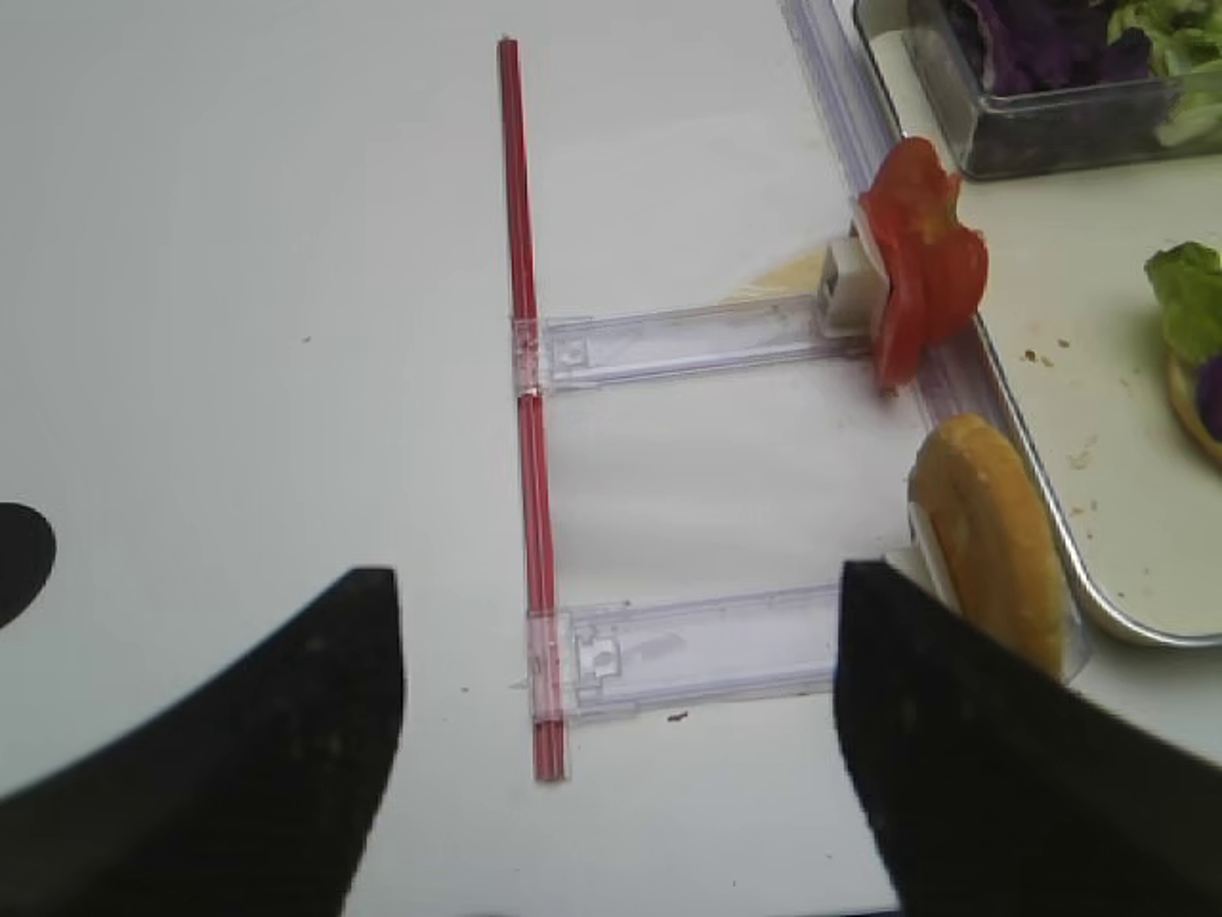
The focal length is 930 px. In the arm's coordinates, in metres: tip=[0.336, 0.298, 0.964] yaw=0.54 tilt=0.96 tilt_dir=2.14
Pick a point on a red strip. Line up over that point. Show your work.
Red strip: pixel (541, 558)
Going straight down, the gripper lands at: (632, 870)
Error right in the picture ≈ -0.033 m
Error up in the picture ≈ 0.107 m
Picture right, in the arm's axes = (cos(yaw), sin(yaw)) = (cos(0.54), sin(0.54)) = (0.858, 0.514)
Picture up, in the arm's axes = (-sin(yaw), cos(yaw)) = (-0.514, 0.858)
Move = error right × picture right + error up × picture up = -0.033 × (0.858, 0.514) + 0.107 × (-0.514, 0.858) = (-0.083, 0.075) m
Goal = tip + move = (0.336, 0.298) + (-0.083, 0.075) = (0.253, 0.373) m
Length of the move = √((-0.083)² + 0.075²) = 0.112 m
Lined up before moving (within 0.02 m)? 0.112 ≥ 0.02, so no
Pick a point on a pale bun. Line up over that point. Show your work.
Pale bun: pixel (974, 488)
Going straight down, the gripper lands at: (632, 870)
Error right in the picture ≈ 0.098 m
Error up in the picture ≈ 0.084 m
Picture right, in the arm's axes = (cos(yaw), sin(yaw)) = (cos(0.54), sin(0.54)) = (0.858, 0.514)
Picture up, in the arm's axes = (-sin(yaw), cos(yaw)) = (-0.514, 0.858)
Move = error right × picture right + error up × picture up = 0.098 × (0.858, 0.514) + 0.084 × (-0.514, 0.858) = (0.041, 0.122) m
Goal = tip + move = (0.336, 0.298) + (0.041, 0.122) = (0.377, 0.420) m
Length of the move = √(0.041² + 0.122²) = 0.129 m
Lined up before moving (within 0.02 m)? 0.129 ≥ 0.02, so no
